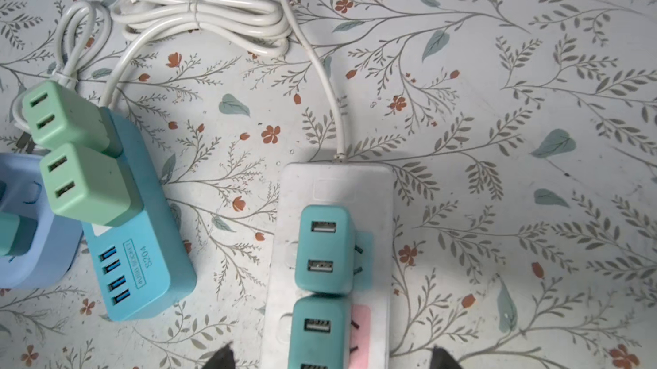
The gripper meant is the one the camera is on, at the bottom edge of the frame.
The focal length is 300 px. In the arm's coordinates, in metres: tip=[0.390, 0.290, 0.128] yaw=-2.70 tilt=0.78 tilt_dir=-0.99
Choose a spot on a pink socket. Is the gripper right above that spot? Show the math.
Pink socket: pixel (360, 335)
Spot straight below the gripper: (341, 342)
Offset right in the image ≈ 0.007 m
Offset up in the image ≈ -0.002 m
Image right, in the arm's axes = (cos(yaw), sin(yaw)) = (cos(-2.70), sin(-2.70)) = (-0.904, -0.427)
Image up, in the arm's axes = (-sin(yaw), cos(yaw)) = (0.427, -0.904)
Move = offset right * image right + offset up * image up = 0.007 * (-0.904, -0.427) + (-0.002) * (0.427, -0.904) = (-0.007, -0.001) m
Goal = tip + move = (0.390, 0.290) + (-0.007, -0.001) = (0.383, 0.289) m
Distance to move = sqrt((-0.007)^2 + (-0.001)^2) = 0.007 m
Lined up (within 0.02 m)? 0.007 < 0.02, so yes
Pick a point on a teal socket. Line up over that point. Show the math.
Teal socket: pixel (366, 257)
Spot straight below the gripper: (341, 342)
Offset right in the image ≈ 0.013 m
Offset up in the image ≈ 0.041 m
Image right, in the arm's axes = (cos(yaw), sin(yaw)) = (cos(-2.70), sin(-2.70)) = (-0.904, -0.427)
Image up, in the arm's axes = (-sin(yaw), cos(yaw)) = (0.427, -0.904)
Move = offset right * image right + offset up * image up = 0.013 * (-0.904, -0.427) + 0.041 * (0.427, -0.904) = (0.006, -0.043) m
Goal = tip + move = (0.390, 0.290) + (0.006, -0.043) = (0.396, 0.247) m
Distance to move = sqrt(0.006^2 + (-0.043)^2) = 0.043 m
Lined up to begin with (within 0.02 m)? 0.043 >= 0.02, so no
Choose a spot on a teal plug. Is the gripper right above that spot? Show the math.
Teal plug: pixel (324, 247)
Spot straight below the gripper: (341, 342)
Offset right in the image ≈ -0.008 m
Offset up in the image ≈ 0.040 m
Image right, in the arm's axes = (cos(yaw), sin(yaw)) = (cos(-2.70), sin(-2.70)) = (-0.904, -0.427)
Image up, in the arm's axes = (-sin(yaw), cos(yaw)) = (0.427, -0.904)
Move = offset right * image right + offset up * image up = -0.008 * (-0.904, -0.427) + 0.040 * (0.427, -0.904) = (0.024, -0.033) m
Goal = tip + move = (0.390, 0.290) + (0.024, -0.033) = (0.414, 0.257) m
Distance to move = sqrt(0.024^2 + (-0.033)^2) = 0.041 m
Lined up (within 0.02 m)? 0.041 >= 0.02, so no
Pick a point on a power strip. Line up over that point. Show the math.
Power strip: pixel (337, 183)
Spot straight below the gripper: (341, 342)
Offset right in the image ≈ -0.005 m
Offset up in the image ≈ 0.087 m
Image right, in the arm's axes = (cos(yaw), sin(yaw)) = (cos(-2.70), sin(-2.70)) = (-0.904, -0.427)
Image up, in the arm's axes = (-sin(yaw), cos(yaw)) = (0.427, -0.904)
Move = offset right * image right + offset up * image up = -0.005 * (-0.904, -0.427) + 0.087 * (0.427, -0.904) = (0.042, -0.077) m
Goal = tip + move = (0.390, 0.290) + (0.042, -0.077) = (0.432, 0.213) m
Distance to move = sqrt(0.042^2 + (-0.077)^2) = 0.088 m
Lined up to begin with (within 0.02 m)? 0.088 >= 0.02, so no
